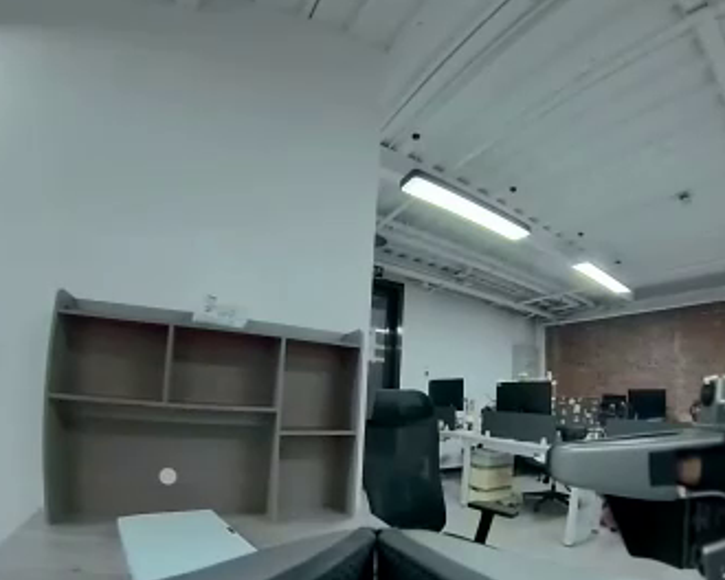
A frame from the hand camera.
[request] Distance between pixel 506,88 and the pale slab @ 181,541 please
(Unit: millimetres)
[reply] 2601 millimetres
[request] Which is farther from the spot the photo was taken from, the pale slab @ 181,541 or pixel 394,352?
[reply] My answer is pixel 394,352.
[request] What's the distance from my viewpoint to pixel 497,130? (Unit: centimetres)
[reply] 225.4 centimetres.
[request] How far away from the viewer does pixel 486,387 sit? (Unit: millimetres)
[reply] Around 4685 millimetres.
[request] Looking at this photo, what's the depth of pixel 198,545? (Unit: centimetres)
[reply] About 50.7 centimetres from the camera.
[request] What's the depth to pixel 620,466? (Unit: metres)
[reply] 0.129 metres, roughly.
